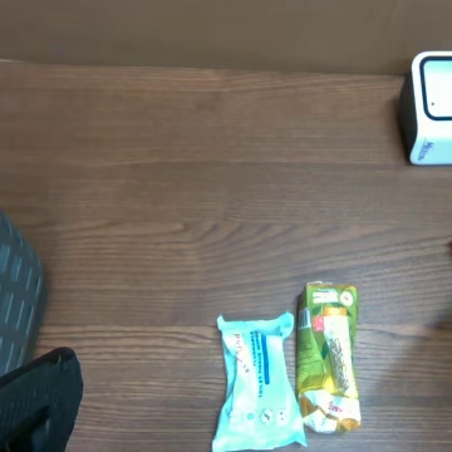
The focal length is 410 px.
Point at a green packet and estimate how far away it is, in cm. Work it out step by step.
Pixel: (329, 300)
Edges: (297, 358), (351, 357)
Span in the image = sqrt((351 - 297)^2 + (358 - 357)^2) = 54 px
Actual span: about 5.3 cm
Distance = focal length * actual span / span in the image = 410 * 5.3 / 54 = 40.2 cm
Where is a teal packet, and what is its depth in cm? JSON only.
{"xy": [259, 426], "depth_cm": 36.6}
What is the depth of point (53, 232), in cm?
46.1
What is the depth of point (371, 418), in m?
0.399
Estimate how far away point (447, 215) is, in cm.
50.6
